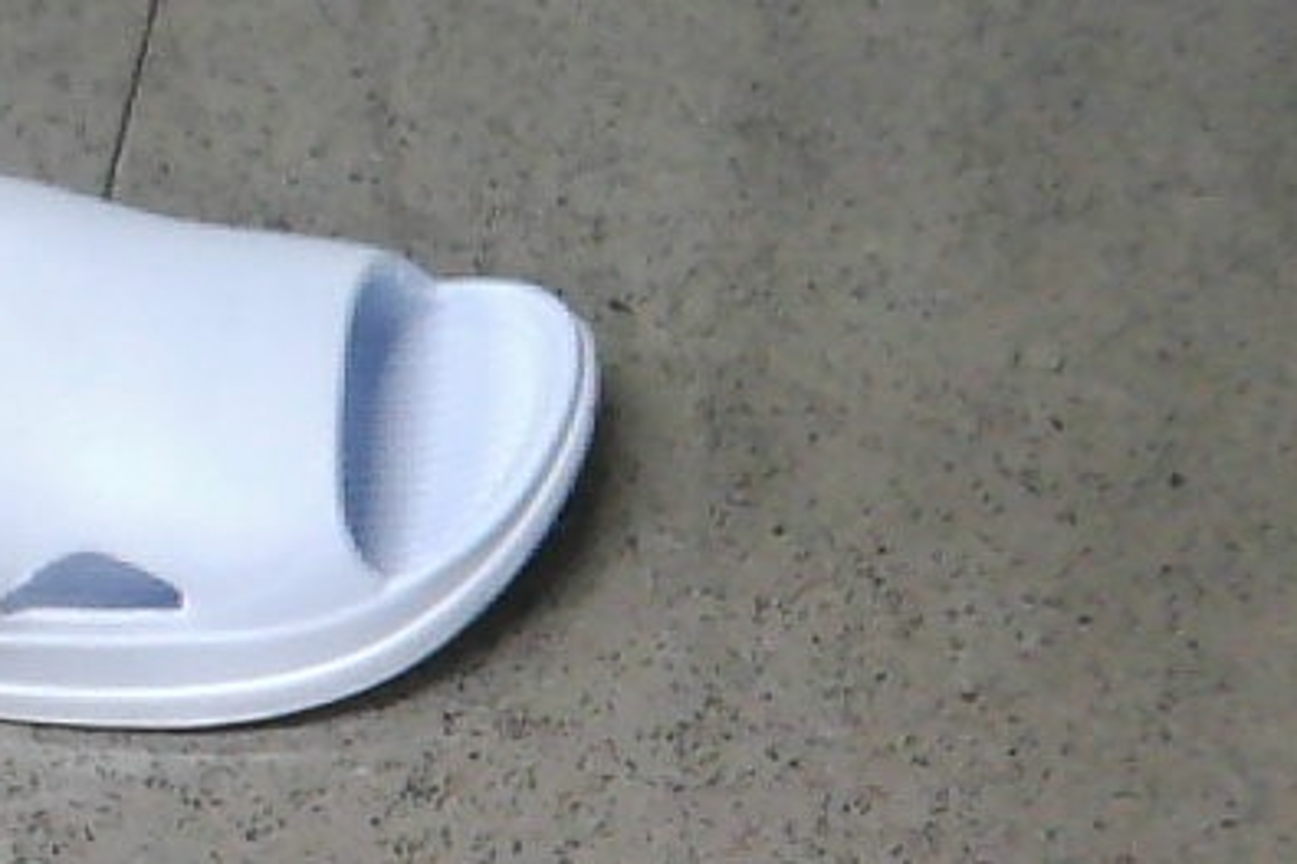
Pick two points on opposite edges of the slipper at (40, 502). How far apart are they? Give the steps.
True size ≈ 9.8 cm
Endpoints: (16, 719), (74, 196)
Apparent size = sqrt((74 - 16)^2 + (719 - 196)^2) = 526 px
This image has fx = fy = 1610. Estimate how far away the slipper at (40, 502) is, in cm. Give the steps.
Depth = focal length * true size / apparent size = 1610 * 9.8 / 526 = 30.0 cm
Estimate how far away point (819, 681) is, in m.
0.308
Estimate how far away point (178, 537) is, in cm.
28.4
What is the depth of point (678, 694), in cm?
30.7
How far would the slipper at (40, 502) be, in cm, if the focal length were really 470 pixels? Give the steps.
Depth = focal length * true size / apparent size = 470 * 9.8 / 526 = 8.8 cm
